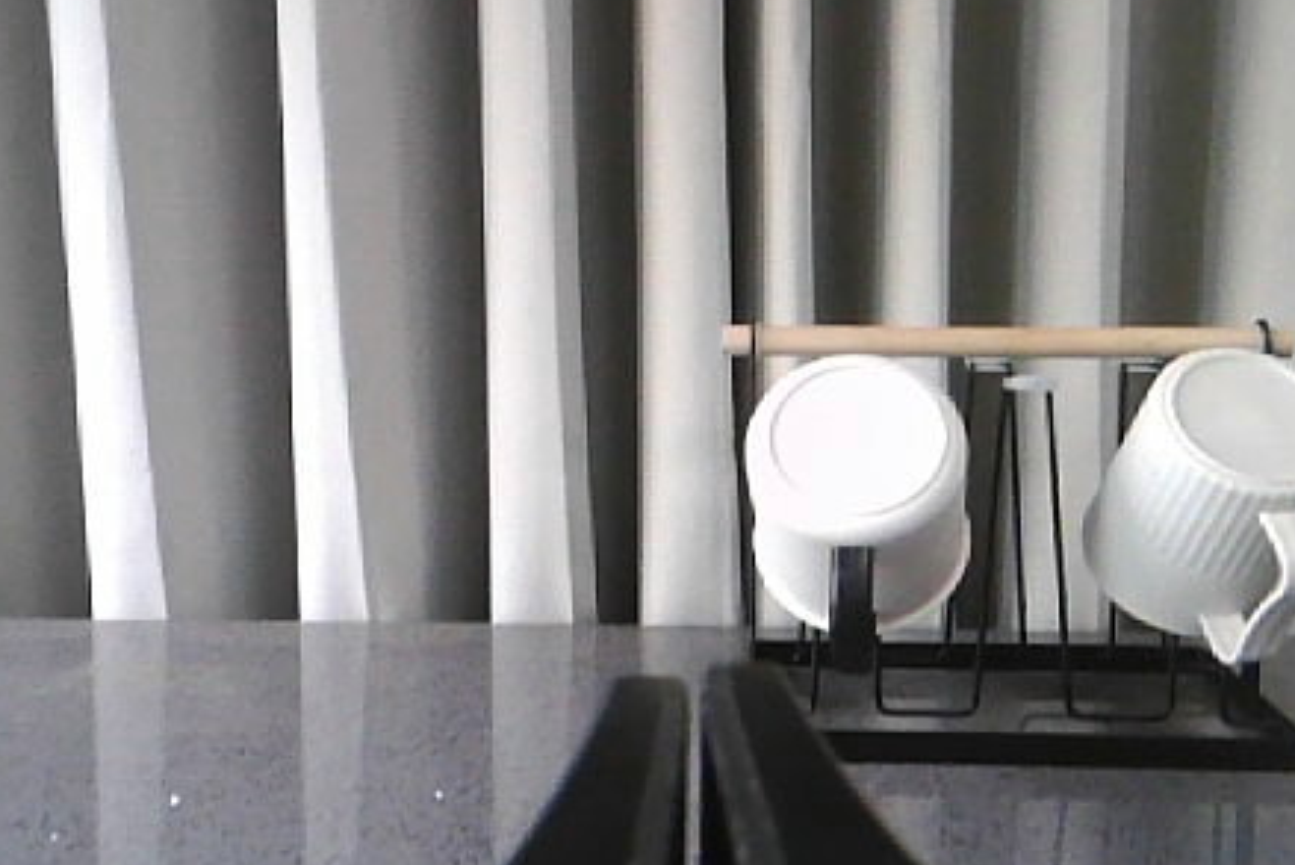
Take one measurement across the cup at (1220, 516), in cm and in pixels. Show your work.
Physical size ~ 11.5 cm
Opposite edges: (1163, 628), (1294, 374)
Size in pixels = sqrt((1294 - 1163)**2 + (628 - 374)**2) = 286 px
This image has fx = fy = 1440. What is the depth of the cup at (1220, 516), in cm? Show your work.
Distance from the camera = focal length * physical size / size in pixels = 1440 * 11.5 / 286 = 57.9 cm
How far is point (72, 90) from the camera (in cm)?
76.4
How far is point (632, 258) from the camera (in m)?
0.79
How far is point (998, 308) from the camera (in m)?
0.77
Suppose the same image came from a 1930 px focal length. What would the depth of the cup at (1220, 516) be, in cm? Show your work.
Distance from the camera = focal length * physical size / size in pixels = 1930 * 11.5 / 286 = 77.6 cm
